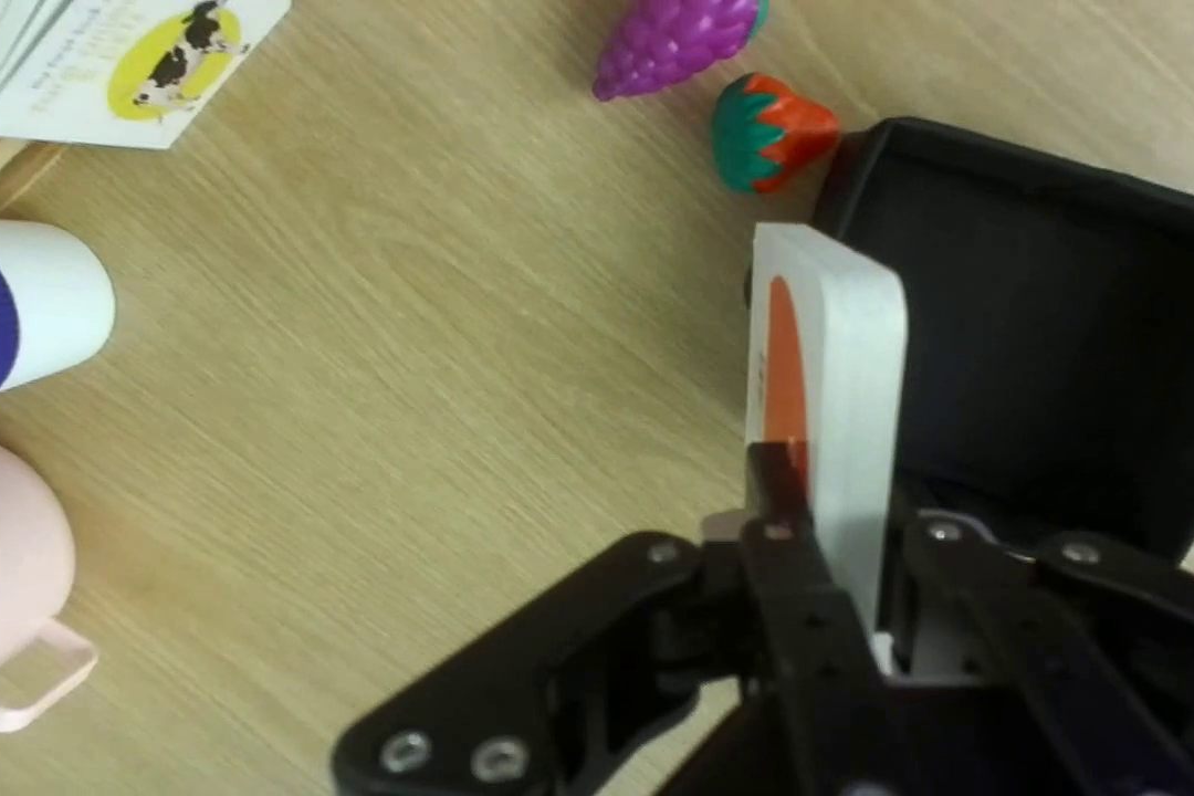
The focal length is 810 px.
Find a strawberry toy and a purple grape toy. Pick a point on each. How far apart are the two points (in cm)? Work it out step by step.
Strawberry toy: at (774, 131), depth ≈ 30.0 cm
Purple grape toy: at (680, 34), depth ≈ 29.6 cm
Difference in the image plane ≈ 4.9 cm
Depth difference = 30.0 - 29.6 = 0.4 cm
Total distance = √(difference in the image plane² + depth difference²) = √(4.9² + 0.4²) = 4.9 cm
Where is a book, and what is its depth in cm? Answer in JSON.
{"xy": [91, 70], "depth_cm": 27.8}
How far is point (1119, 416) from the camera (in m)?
0.359
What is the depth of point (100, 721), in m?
0.430
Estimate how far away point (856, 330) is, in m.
0.129
